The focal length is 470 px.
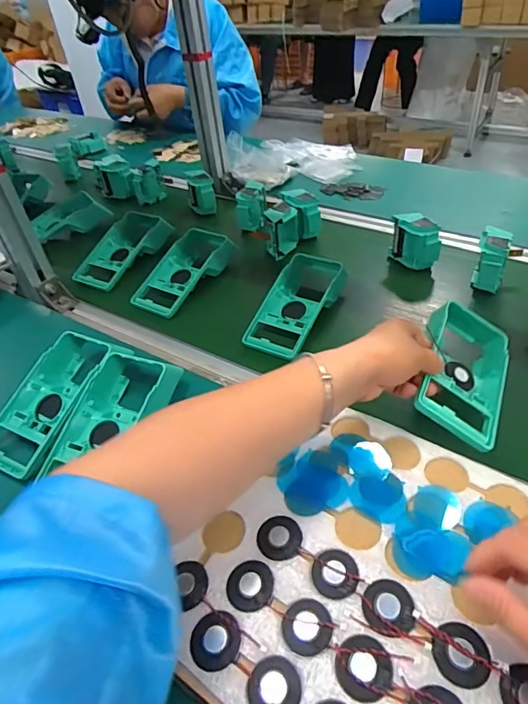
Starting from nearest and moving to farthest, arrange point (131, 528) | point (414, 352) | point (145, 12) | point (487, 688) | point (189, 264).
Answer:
point (131, 528) → point (487, 688) → point (414, 352) → point (189, 264) → point (145, 12)

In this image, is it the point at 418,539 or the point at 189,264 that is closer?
the point at 418,539

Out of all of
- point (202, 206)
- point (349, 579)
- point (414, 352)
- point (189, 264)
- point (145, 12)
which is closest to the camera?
point (349, 579)

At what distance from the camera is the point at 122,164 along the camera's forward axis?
1070 millimetres

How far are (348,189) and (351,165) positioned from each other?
138 mm

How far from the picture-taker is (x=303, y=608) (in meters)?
0.324

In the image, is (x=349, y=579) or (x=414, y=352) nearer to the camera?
(x=349, y=579)

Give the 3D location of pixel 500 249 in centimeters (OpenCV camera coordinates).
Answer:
(34.1, -14.8, 65.5)

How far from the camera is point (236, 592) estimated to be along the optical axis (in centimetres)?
34.0

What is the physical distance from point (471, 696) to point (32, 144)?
1824 mm

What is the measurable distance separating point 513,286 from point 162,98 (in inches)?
45.01

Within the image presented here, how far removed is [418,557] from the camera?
1.114 feet

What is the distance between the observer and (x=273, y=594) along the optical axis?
0.334 metres

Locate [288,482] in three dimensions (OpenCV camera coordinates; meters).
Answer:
(0.021, 0.110, 0.399)

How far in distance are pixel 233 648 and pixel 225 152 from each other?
3.095 ft

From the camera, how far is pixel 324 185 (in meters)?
1.008

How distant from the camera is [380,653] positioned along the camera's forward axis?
0.299m

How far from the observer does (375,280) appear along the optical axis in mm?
732

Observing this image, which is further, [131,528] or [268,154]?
[268,154]

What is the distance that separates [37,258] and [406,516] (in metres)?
0.670

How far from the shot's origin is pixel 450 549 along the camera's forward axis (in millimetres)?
341

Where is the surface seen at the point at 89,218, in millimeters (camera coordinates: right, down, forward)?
(-357, -275, 960)

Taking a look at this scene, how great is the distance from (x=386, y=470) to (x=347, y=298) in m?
0.357
